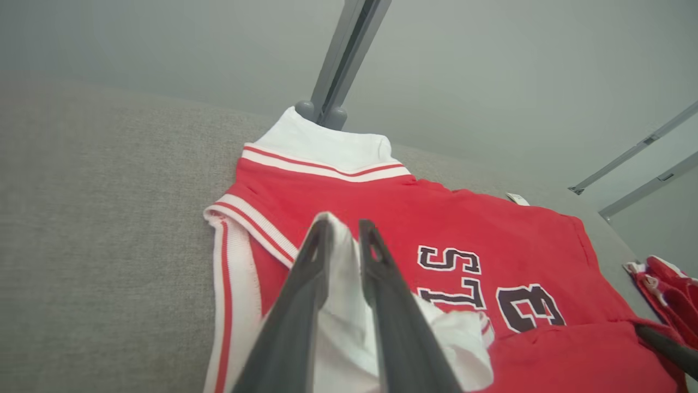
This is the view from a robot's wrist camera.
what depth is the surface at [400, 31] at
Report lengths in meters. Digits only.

0.479

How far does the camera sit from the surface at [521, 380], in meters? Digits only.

0.167

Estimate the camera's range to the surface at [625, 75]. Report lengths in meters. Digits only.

0.622

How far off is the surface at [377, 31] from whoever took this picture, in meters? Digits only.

0.475

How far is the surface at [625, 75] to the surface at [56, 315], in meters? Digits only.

1.032

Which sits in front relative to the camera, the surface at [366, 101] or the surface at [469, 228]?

surface at [469, 228]

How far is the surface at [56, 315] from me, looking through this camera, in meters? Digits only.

0.108

